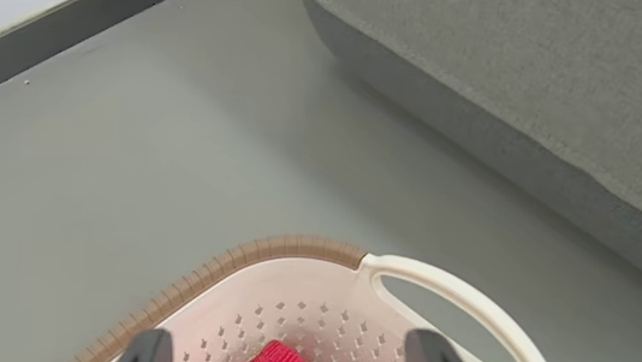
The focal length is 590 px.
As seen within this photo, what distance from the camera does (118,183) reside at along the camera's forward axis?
0.543m

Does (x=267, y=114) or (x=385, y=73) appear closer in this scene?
(x=385, y=73)

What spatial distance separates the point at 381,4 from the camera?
18.74 inches

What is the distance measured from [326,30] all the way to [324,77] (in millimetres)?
95

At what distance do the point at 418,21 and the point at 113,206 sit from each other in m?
0.302

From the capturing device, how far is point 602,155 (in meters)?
0.400

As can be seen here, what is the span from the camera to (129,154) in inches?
22.24

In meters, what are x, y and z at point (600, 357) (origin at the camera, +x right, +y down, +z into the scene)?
(0.224, 0.141, 0.459)

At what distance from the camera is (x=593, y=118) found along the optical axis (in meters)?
0.389

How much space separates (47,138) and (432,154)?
1.228ft

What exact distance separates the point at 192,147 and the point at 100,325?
0.200m

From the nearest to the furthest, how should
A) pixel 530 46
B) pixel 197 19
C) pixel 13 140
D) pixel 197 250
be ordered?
pixel 530 46
pixel 197 250
pixel 13 140
pixel 197 19

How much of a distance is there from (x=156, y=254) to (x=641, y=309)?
16.20 inches

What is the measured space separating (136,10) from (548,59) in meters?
0.485

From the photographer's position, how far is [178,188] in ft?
1.782

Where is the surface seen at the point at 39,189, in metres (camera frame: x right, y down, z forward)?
(-0.258, 0.008, 0.533)

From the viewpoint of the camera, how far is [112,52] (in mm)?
657

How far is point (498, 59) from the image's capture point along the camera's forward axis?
0.420 metres

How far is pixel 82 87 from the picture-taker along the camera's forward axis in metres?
0.620

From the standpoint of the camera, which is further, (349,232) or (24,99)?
(24,99)

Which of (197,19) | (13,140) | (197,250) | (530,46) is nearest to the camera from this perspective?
(530,46)

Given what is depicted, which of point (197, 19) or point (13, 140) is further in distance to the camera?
point (197, 19)

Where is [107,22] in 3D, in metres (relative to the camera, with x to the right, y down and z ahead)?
(-0.238, -0.176, 0.677)
